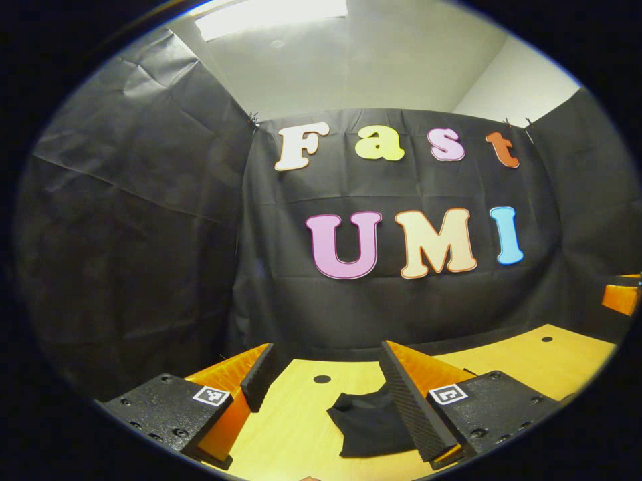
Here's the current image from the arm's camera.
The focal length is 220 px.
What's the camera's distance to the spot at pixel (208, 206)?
About 28.5 inches from the camera.
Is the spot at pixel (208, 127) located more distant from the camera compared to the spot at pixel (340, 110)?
no
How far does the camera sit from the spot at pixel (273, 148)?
I'd estimate 40.8 inches.
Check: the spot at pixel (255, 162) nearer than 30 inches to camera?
no
